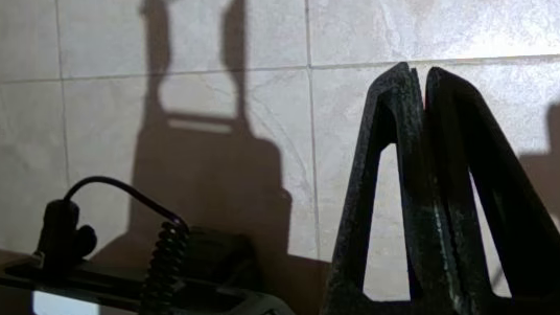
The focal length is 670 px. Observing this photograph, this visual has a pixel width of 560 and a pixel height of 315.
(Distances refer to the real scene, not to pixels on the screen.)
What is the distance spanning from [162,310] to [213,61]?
32.9 cm

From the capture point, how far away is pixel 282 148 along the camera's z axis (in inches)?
28.46

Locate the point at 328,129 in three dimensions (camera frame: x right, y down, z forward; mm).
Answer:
(52, -29, 700)

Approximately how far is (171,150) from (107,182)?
0.272 feet

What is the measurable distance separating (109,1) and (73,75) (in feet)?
0.32

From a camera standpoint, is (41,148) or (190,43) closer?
(190,43)

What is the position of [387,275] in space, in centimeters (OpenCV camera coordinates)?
(11.2, 12.2, 69.7)

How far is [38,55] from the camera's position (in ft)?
2.72

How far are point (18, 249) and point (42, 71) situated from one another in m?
0.22

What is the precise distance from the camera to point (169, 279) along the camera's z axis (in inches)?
19.42

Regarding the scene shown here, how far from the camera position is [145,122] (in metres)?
0.78

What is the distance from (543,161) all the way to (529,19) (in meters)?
0.14

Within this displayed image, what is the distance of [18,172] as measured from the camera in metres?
0.86

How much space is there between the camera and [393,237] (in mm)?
690

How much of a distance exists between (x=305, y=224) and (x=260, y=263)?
0.227 feet

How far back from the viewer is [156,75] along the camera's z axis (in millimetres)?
771

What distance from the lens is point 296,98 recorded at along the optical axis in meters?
0.71

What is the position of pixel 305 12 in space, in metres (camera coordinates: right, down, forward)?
(0.027, -0.150, 0.693)

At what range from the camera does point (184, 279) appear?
570mm
